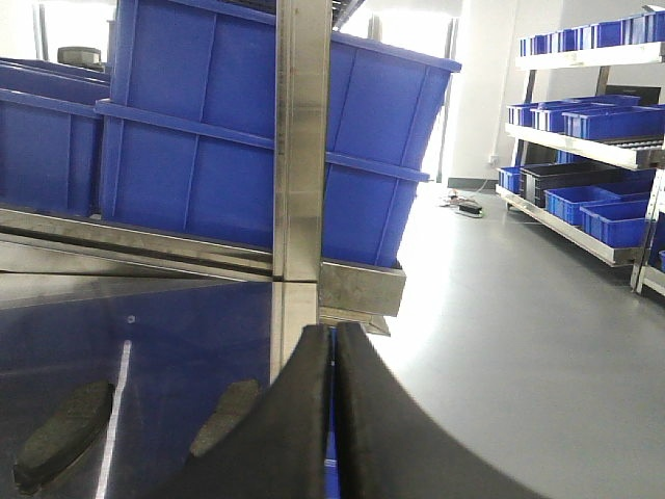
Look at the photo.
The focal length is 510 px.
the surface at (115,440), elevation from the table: 0.0 cm
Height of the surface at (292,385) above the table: 20.6 cm
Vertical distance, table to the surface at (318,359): 20.5 cm
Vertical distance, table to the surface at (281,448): 20.9 cm
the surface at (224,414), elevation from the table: 1.5 cm
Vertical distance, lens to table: 25.7 cm
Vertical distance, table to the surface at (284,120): 20.7 cm
